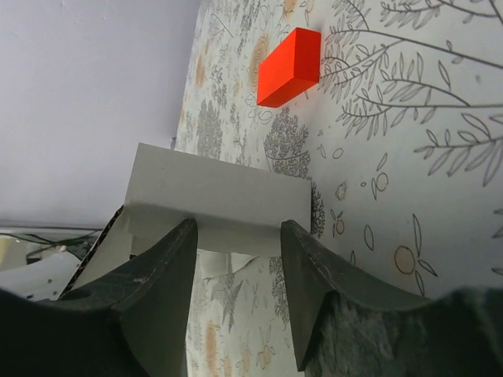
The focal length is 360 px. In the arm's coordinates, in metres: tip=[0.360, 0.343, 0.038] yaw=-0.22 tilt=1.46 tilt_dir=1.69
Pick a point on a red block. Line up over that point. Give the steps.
Red block: pixel (289, 70)
Going straight down, the gripper lands at: (238, 226)
Offset right in the picture ≈ 0.015 m
Offset up in the picture ≈ 0.072 m
Picture right, in the arm's axes = (cos(yaw), sin(yaw)) = (cos(-0.22), sin(-0.22)) = (0.976, -0.218)
Picture up, in the arm's axes = (-sin(yaw), cos(yaw)) = (0.218, 0.976)
Move = offset right · picture right + offset up · picture up = 0.015 · (0.976, -0.218) + 0.072 · (0.218, 0.976) = (0.030, 0.067) m
New position = tip + move = (0.360, 0.343) + (0.030, 0.067) = (0.390, 0.410) m
Distance to move = √(0.030² + 0.067²) = 0.073 m
Lined up before the move (within 0.02 m)? 0.073 ≥ 0.02, so no
